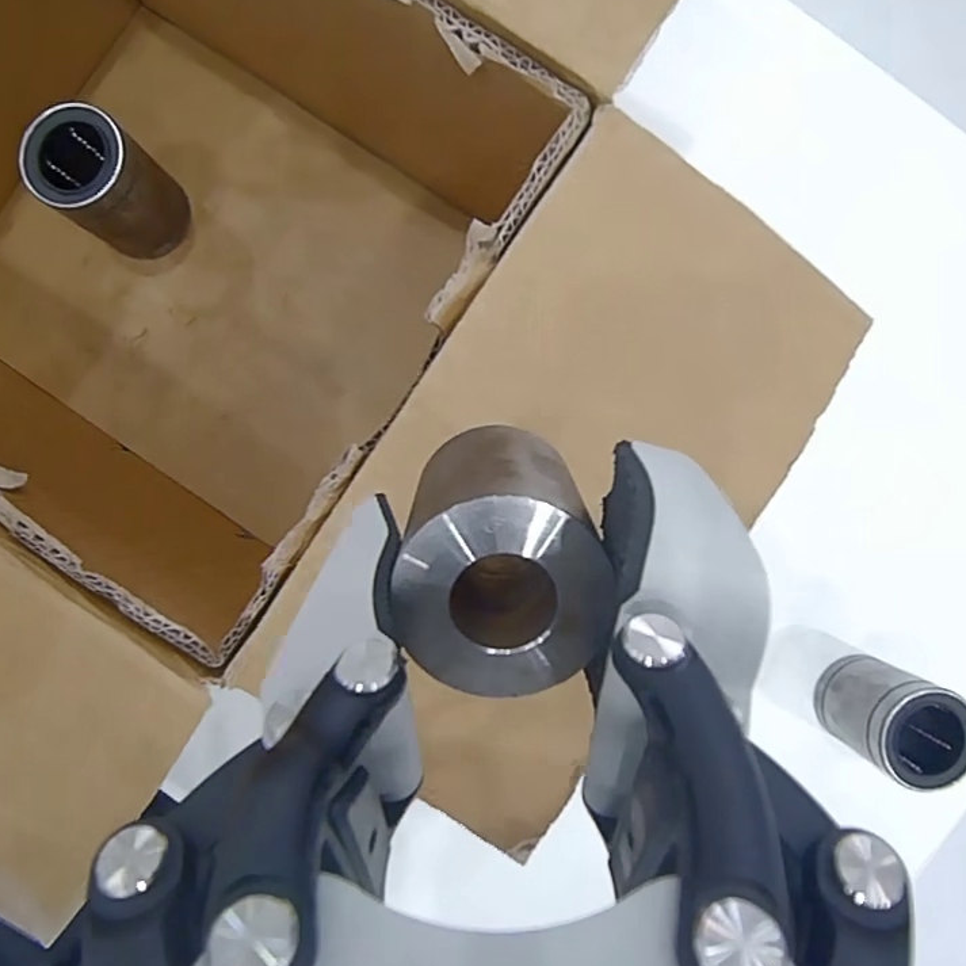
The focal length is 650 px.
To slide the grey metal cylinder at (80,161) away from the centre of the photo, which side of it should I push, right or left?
Right
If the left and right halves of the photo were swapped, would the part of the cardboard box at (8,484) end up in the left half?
No
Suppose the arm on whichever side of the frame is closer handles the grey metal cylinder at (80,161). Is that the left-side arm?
Yes
